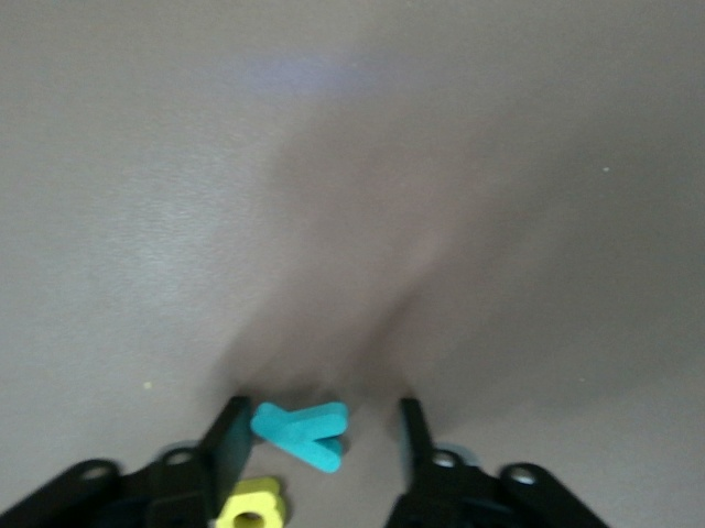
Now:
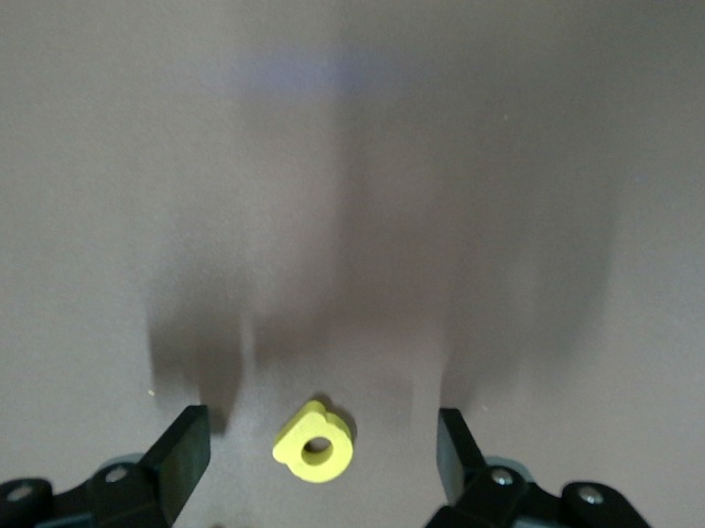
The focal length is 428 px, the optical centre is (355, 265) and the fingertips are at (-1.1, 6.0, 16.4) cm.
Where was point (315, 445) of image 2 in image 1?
[251, 516]
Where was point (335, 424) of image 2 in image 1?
[276, 507]
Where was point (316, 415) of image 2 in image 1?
[267, 495]
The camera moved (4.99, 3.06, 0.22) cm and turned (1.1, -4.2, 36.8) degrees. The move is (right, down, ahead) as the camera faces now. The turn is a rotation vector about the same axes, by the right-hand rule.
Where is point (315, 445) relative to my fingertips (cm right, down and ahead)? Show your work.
Same point in image 1: (251, 516)
Lens distortion: small
Corrected for the turn = (251, 516) rotated by (-1.1, 4.2, -36.8) degrees = (455, 529)
Shift in x = 455 - 315 = 140 px
Pixels from centre = 455 - 355 = 100 px
Depth = (focal length × move right - pixels from centre × move ahead) / shift = (428 × 4.99 - 100 × 0.22) / 140 = (2135.72 - 22) / 140 = 2113.72 / 140 = 15.1 cm
Right of the camera = (x - centre x) × depth / focal length = (315 - 355) × 15.1 / 428 = -1.4 cm
Down from the camera = (y - centre y) × depth / focal length = (445 - 265) × 15.1 / 428 = 6.4 cm
Offset = (right, down, depth) - fingertips = (-1.4, 6.4, 15.1) - (-1.1, 6.0, 16.4) = (-0.3, 0.4, -1.3) cm
Is that point where the fingertips would close? yes
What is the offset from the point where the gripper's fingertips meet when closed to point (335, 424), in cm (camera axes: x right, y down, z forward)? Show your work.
Same point in image 1: (276, 507)
Lens distortion: small
Corrected for the turn = (276, 507) rotated by (-1.1, 4.2, -36.8) degrees = (470, 507)
Shift in x = 470 - 335 = 135 px
Pixels from centre = 470 - 355 = 115 px
Depth = (focal length × move right - pixels from centre × move ahead) / shift = (428 × 4.99 - 115 × 0.22) / 135 = (2135.72 - 25.3) / 135 = 2110.42 / 135 = 15.6 cm
Right of the camera = (x - centre x) × depth / focal length = (335 - 355) × 15.6 / 428 = -0.7 cm
Down from the camera = (y - centre y) × depth / focal length = (424 - 265) × 15.6 / 428 = 5.8 cm
Offset = (right, down, depth) - fingertips = (-0.7, 5.8, 15.6) - (-1.1, 6.0, 16.4) = (0.4, -0.2, -0.8) cm
Is that point where the fingertips would close? yes
